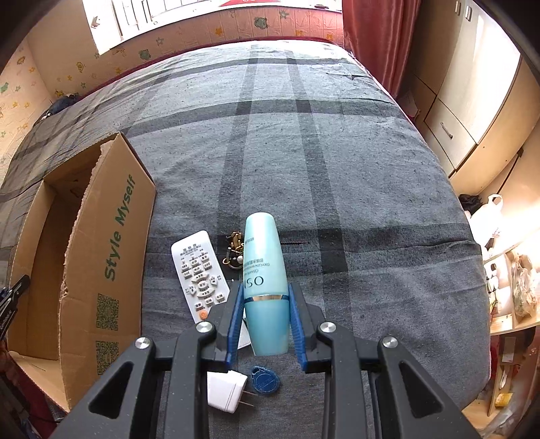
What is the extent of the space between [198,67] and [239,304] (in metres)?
0.716

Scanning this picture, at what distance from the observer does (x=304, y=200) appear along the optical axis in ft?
0.815

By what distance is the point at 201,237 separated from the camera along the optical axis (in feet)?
0.730

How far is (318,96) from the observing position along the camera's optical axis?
1.193ft

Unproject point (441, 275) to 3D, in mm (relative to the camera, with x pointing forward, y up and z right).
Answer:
(183, -50, 214)

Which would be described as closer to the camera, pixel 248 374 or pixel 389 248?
pixel 248 374

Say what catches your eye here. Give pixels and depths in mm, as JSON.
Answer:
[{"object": "brass keychain", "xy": [234, 249], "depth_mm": 228}, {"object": "blue key fob", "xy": [265, 382], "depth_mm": 162}, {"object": "turquoise lotion bottle", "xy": [265, 269], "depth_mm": 116}, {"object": "grey plaid bedspread", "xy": [353, 202], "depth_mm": 243}, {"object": "white remote control", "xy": [199, 273], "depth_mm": 205}, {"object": "white plug adapter", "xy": [226, 389], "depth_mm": 146}]

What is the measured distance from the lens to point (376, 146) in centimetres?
28.5

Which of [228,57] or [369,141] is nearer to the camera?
[369,141]

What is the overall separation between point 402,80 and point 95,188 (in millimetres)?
1324

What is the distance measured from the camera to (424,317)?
0.166 meters

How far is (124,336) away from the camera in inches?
6.11

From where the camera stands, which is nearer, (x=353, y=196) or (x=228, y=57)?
(x=353, y=196)

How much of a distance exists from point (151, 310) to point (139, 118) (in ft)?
1.484

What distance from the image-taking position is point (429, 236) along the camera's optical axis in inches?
8.19

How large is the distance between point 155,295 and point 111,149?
173mm

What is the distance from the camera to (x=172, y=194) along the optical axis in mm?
269

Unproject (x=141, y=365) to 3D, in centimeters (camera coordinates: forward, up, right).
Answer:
(5.3, -4.6, -4.4)
